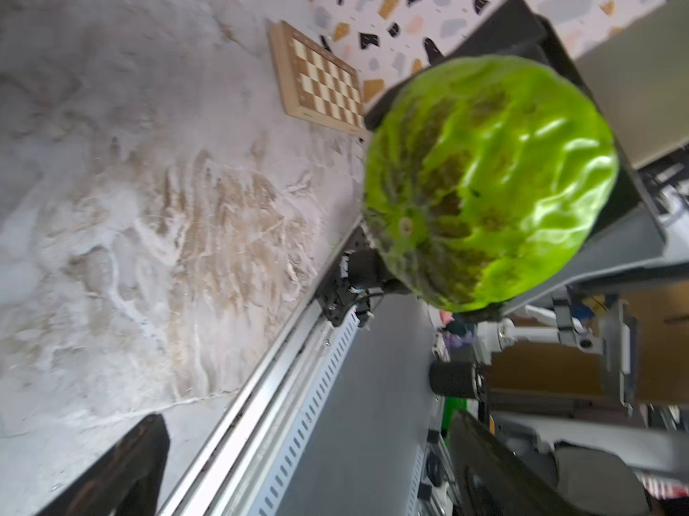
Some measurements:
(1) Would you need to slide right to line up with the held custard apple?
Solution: yep
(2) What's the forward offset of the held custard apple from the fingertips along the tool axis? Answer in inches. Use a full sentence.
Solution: Projected onto the approach axis, the distance from the fingertips to the held custard apple comes to 0.4 inches.
